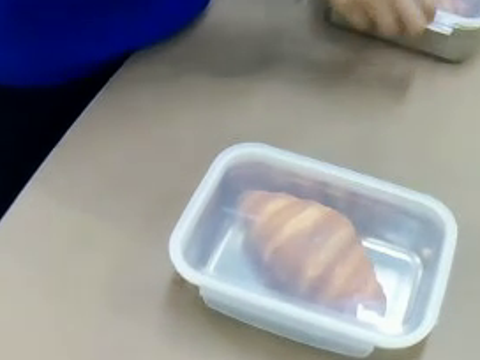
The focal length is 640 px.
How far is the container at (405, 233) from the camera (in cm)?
46.1
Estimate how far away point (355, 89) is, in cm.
62.6
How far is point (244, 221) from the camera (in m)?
0.509
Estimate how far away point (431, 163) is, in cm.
58.1
